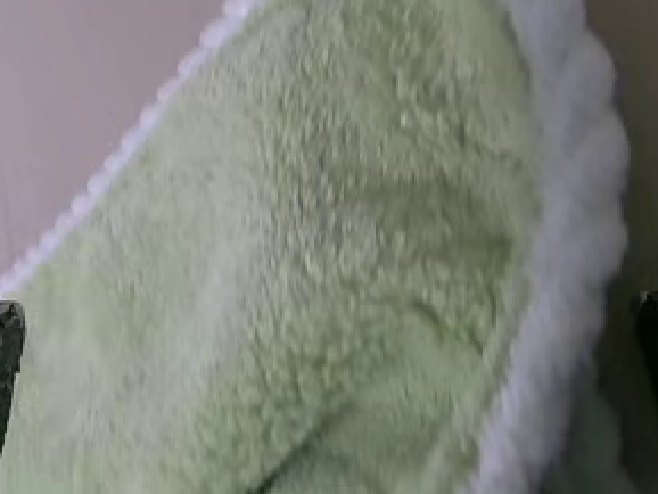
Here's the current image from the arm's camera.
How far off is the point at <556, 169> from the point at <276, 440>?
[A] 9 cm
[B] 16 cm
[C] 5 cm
C
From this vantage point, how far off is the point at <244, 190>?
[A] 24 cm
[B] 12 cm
B
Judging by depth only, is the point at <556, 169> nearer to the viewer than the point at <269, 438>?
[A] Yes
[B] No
A
